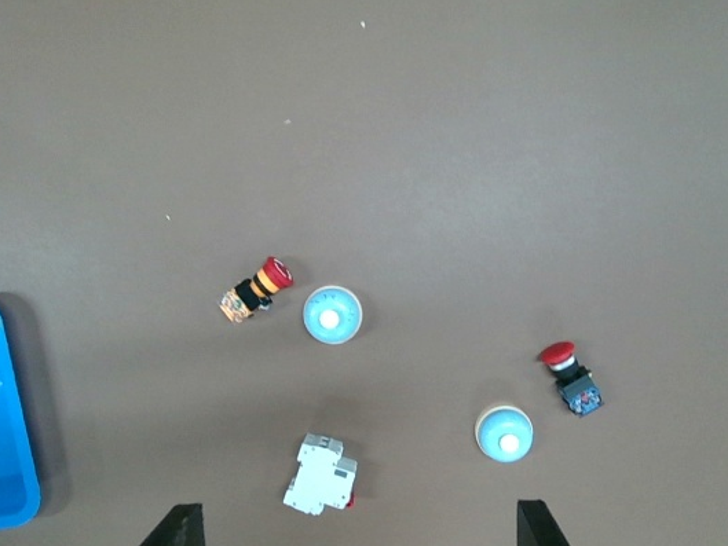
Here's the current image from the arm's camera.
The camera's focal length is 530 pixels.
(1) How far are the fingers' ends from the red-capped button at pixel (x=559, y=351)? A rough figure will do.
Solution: 18 inches
